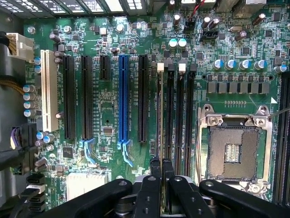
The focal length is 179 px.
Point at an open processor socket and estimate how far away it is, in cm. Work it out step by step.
Location: (233, 150)
Edges: (196, 149), (270, 151)
Apparent size = √((270 - 196)² + (151 - 149)²) = 74 px
Actual size ≈ 7.9 cm
Depth = focal length · actual size / apparent size = 179 · 7.9 / 74 = 19.1 cm
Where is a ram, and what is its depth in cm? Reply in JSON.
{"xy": [159, 118], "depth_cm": 19.0}
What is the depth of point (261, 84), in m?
0.174
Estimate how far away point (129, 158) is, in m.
0.199
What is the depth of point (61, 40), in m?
0.194
